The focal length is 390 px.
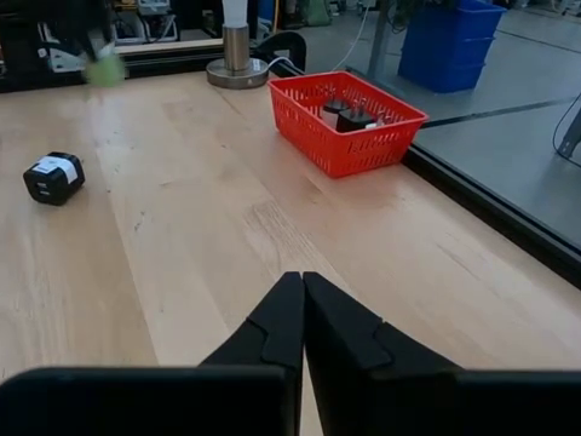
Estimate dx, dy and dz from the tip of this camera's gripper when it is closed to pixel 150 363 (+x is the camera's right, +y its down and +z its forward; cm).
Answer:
(-8.5, 6.7, 11.5)

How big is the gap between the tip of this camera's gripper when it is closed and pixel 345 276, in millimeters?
192

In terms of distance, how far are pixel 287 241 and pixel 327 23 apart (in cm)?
430.2

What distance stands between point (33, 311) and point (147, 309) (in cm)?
7.4

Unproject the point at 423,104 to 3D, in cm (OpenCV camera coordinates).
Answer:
(92.9, -79.9, 283.1)

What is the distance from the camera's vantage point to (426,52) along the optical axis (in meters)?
3.005

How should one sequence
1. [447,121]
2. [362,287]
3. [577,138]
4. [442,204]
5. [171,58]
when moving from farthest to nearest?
1. [447,121]
2. [577,138]
3. [171,58]
4. [442,204]
5. [362,287]

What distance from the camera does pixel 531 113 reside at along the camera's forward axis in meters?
2.841

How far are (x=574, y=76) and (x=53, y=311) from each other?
434.7 centimetres

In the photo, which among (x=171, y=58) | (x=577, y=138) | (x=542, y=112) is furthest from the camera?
(x=542, y=112)

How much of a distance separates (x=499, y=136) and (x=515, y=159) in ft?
0.965

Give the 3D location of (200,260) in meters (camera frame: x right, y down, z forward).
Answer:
(-0.069, 0.033, 0.295)

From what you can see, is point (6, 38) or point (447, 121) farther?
point (447, 121)

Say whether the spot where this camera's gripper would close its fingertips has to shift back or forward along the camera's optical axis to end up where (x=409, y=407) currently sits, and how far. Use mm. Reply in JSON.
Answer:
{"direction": "back", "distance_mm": 66}

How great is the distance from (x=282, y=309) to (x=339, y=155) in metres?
0.315

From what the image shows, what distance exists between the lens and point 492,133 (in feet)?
8.317

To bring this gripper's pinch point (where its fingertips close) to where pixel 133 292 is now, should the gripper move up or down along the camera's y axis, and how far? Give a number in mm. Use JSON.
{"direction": "down", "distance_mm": 33}

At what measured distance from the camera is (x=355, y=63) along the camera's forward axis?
3.207 m

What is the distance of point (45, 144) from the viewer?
1.362 ft

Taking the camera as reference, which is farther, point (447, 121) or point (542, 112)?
point (542, 112)

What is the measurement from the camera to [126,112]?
494mm

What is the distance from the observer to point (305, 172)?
408mm

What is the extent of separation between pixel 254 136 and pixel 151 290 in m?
0.251

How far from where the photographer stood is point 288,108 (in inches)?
16.81

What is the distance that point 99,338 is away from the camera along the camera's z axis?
23.4 cm

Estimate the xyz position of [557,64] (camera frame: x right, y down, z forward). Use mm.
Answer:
(2463, -1419, 3785)
